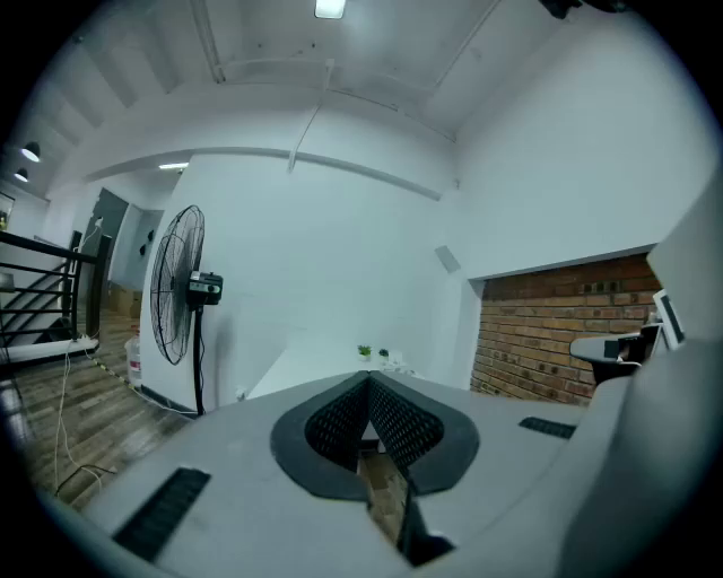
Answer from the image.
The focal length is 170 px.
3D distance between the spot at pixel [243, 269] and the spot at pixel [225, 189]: 64.8 centimeters
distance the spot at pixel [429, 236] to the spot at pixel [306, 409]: 140.0 centimeters
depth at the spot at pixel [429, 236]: 126.6 centimeters
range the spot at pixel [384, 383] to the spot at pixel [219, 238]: 132.5 centimeters
